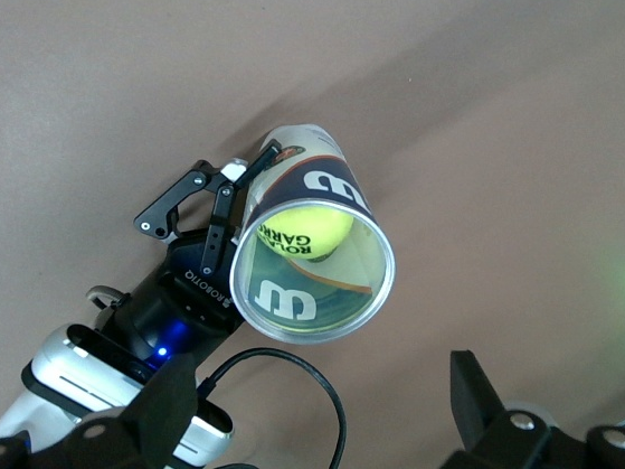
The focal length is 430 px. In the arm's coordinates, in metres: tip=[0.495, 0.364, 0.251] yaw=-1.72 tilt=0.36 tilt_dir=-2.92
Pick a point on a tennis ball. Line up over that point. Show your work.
Tennis ball: at (310, 233)
Spot straight below the gripper: (309, 235)
Gap right in the image ≈ 0.001 m
Gap up in the image ≈ 0.001 m
Image right, in the arm's axes = (cos(yaw), sin(yaw)) = (cos(-1.72), sin(-1.72)) = (-0.149, -0.989)
Image up, in the arm's axes = (-sin(yaw), cos(yaw)) = (0.989, -0.149)
Move = gap right * image right + gap up * image up = 0.001 * (-0.149, -0.989) + 0.001 * (0.989, -0.149) = (0.001, -0.001) m
Target = tip + move = (0.495, 0.364) + (0.001, -0.001) = (0.496, 0.363) m
Length of the move = sqrt(0.001^2 + (-0.001)^2) = 0.001 m
Already lined up (within 0.02 m)? 0.001 < 0.02, so yes
